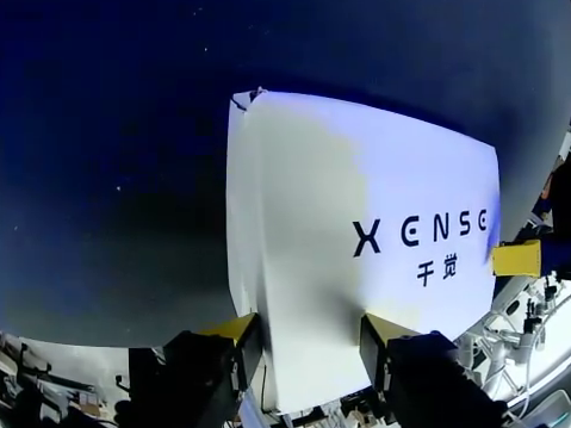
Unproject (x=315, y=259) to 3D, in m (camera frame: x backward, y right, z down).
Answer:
(-0.104, 0.012, 0.019)

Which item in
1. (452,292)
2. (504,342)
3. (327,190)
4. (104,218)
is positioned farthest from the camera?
(504,342)

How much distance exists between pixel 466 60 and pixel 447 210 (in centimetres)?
13.1

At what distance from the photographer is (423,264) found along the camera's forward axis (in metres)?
0.13

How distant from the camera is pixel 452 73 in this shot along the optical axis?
0.14 metres

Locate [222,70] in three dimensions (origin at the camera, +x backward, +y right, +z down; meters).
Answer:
(-0.107, -0.033, -0.070)

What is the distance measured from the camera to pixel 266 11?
94 millimetres

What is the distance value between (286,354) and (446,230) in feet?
0.39

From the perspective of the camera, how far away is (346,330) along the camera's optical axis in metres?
0.11

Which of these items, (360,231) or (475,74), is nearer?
(360,231)

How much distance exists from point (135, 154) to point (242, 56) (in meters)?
0.07

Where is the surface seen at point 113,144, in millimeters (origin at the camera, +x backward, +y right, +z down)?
(-108, -92, -37)

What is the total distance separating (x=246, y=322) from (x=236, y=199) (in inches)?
2.25

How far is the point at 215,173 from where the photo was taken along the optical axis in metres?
0.14

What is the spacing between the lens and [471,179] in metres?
0.14

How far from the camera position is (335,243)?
0.11m

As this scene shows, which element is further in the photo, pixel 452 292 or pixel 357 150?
pixel 452 292

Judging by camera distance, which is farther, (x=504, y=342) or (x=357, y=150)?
(x=504, y=342)

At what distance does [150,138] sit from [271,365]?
0.419 ft

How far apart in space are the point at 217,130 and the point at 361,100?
0.285ft

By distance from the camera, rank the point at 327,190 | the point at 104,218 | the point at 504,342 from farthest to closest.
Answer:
1. the point at 504,342
2. the point at 104,218
3. the point at 327,190

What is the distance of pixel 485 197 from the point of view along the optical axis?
155 mm

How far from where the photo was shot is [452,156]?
0.438 feet
